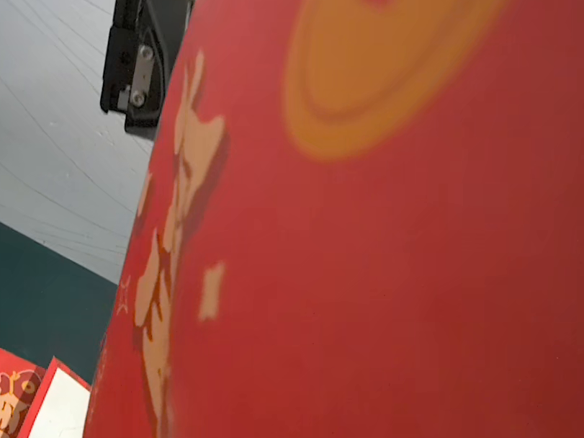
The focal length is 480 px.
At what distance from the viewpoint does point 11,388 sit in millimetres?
429

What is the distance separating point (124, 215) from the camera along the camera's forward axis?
726 millimetres

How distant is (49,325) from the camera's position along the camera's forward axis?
1.786ft

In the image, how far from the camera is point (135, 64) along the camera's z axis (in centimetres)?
27.2

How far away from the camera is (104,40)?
63.6cm

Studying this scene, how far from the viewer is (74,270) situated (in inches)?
26.09

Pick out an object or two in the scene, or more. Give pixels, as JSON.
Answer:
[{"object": "paper bag", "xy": [443, 265]}]

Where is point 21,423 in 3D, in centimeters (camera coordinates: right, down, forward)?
(-25.6, 18.5, 40.9)

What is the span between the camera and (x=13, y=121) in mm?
644

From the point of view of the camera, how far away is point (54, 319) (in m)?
0.558

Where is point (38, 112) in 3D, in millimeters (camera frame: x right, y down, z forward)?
(-371, -150, 648)
